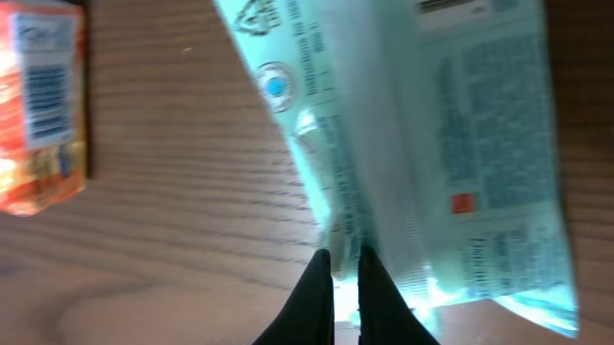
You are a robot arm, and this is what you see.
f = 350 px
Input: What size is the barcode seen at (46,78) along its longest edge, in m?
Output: 0.025 m
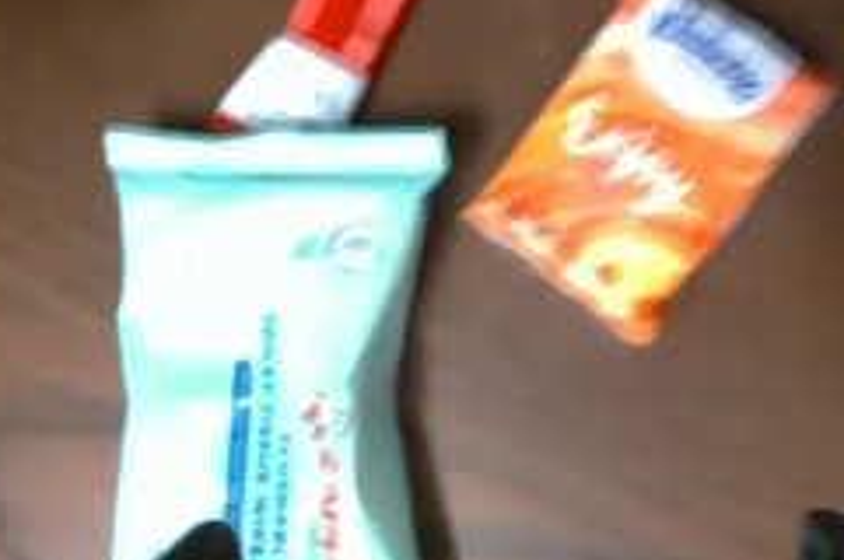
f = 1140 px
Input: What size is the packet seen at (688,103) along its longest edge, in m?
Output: 0.072 m
